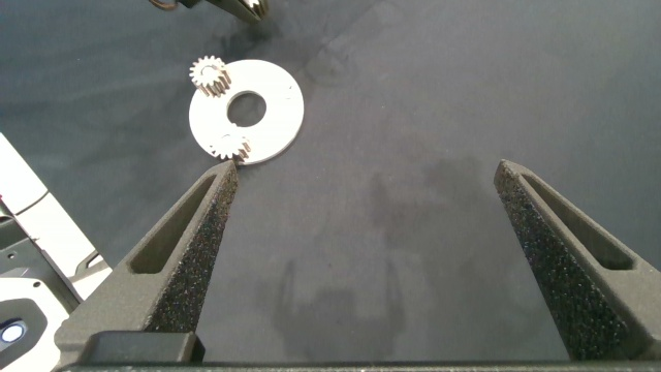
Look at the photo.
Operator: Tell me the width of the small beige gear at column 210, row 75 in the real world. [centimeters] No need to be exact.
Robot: 4
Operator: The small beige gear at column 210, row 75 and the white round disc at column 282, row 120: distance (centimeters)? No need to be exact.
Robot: 10
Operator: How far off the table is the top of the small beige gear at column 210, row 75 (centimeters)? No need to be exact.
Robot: 3
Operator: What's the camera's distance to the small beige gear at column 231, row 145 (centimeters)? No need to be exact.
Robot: 38
